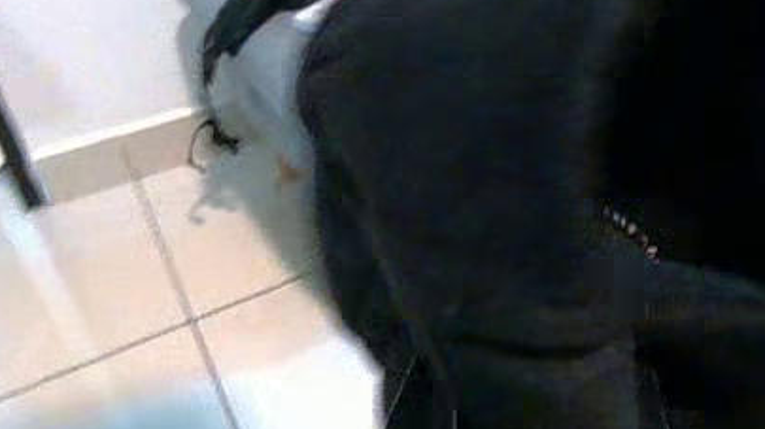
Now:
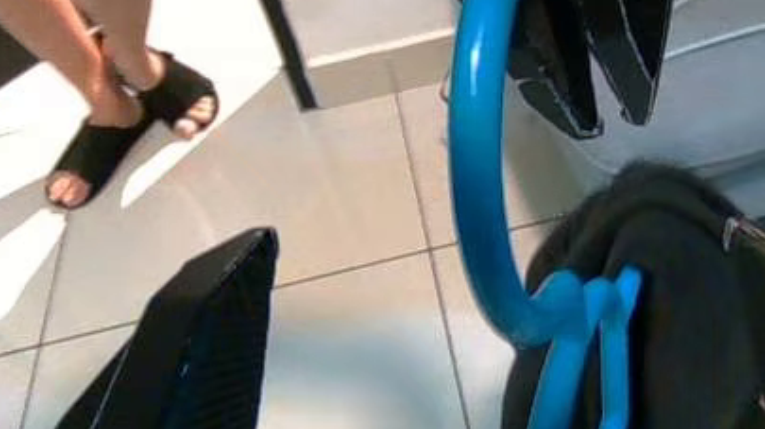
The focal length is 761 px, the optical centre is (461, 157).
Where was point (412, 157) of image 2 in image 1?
[161, 231]
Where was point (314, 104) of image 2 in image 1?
[41, 201]
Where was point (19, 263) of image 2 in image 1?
out of view
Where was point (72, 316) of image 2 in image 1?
out of view
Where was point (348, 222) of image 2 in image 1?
[96, 303]
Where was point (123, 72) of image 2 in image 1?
out of view
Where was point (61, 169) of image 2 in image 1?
out of view
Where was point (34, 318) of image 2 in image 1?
out of view
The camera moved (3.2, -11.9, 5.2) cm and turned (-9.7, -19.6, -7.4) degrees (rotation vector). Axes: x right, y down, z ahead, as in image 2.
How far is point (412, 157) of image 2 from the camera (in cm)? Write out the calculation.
Match in image 1: (161, 231)
Lens distortion: small
With the camera's turn undone = (161, 231) rotated by (9.7, 19.6, 7.4) degrees = (437, 80)
Parallax in y = 80 − 157 = -77 px
Pixels from centre = 80 − 157 = -77 px
Depth = (focal length × move down − pixels from centre × move ahead) ÷ parallax = (761 × (-11.9) − (-77) × 5.2) ÷ (-77) = (-9055.9 − (-400.4)) ÷ (-77) = -8655.5 ÷ (-77) = 112.4 cm
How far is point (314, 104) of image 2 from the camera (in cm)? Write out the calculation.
Match in image 1: (41, 201)
Lens distortion: small
With the camera's turn undone = (41, 201) rotated by (9.7, 19.6, 7.4) degrees = (340, 40)
Parallax in y = 40 − 104 = -64 px
Pixels from centre = 40 − 157 = -117 px
Depth = (focal length × move down − pixels from centre × move ahead) ÷ parallax = (761 × (-11.9) − (-117) × 5.2) ÷ (-64) = (-9055.9 − (-608.4)) ÷ (-64) = -8447.5 ÷ (-64) = 132.0 cm
